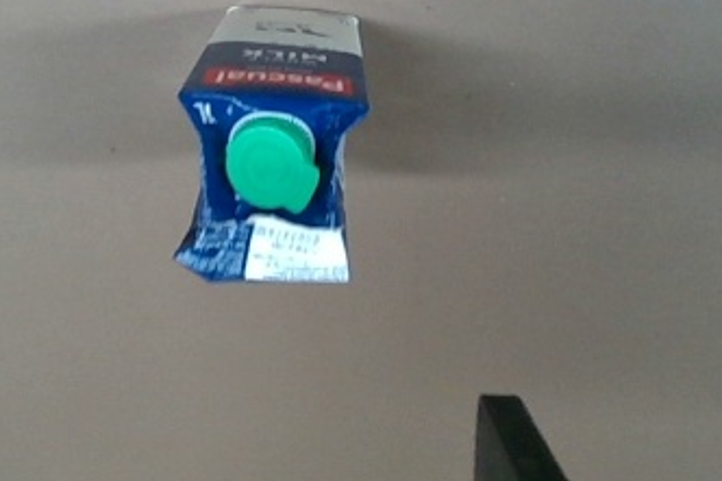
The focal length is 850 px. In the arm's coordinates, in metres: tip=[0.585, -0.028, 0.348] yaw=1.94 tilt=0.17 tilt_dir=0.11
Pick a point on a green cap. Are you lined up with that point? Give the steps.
Green cap: at (272, 173)
Spot straight below the gripper: (271, 195)
Error right in the image ~ 0.000 m
Error up in the image ~ 0.009 m
Image right, in the arm's axes = (cos(yaw), sin(yaw)) = (cos(1.94), sin(1.94)) = (-0.361, 0.933)
Image up, in the arm's axes = (-sin(yaw), cos(yaw)) = (-0.933, -0.361)
Move = error right * image right + error up * image up = 0.000 * (-0.361, 0.933) + 0.009 * (-0.933, -0.361) = (-0.008, -0.003) m
New position = tip + move = (0.585, -0.028) + (-0.008, -0.003) = (0.577, -0.031) m
Distance to move = sqrt((-0.008)**2 + (-0.003)**2) = 0.009 m
Lined up (within 0.02 m)? 0.009 < 0.02, so yes
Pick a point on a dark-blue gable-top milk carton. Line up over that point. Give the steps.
Dark-blue gable-top milk carton: at (272, 96)
Spot straight below the gripper: (271, 195)
Error right in the image ~ 0.000 m
Error up in the image ~ 0.032 m
Image right, in the arm's axes = (cos(yaw), sin(yaw)) = (cos(1.94), sin(1.94)) = (-0.361, 0.933)
Image up, in the arm's axes = (-sin(yaw), cos(yaw)) = (-0.933, -0.361)
Move = error right * image right + error up * image up = 0.000 * (-0.361, 0.933) + 0.032 * (-0.933, -0.361) = (-0.030, -0.012) m
New position = tip + move = (0.585, -0.028) + (-0.030, -0.012) = (0.555, -0.040) m
Distance to move = sqrt((-0.030)**2 + (-0.012)**2) = 0.032 m
Lined up before moving (within 0.02 m)? 0.032 >= 0.02, so no
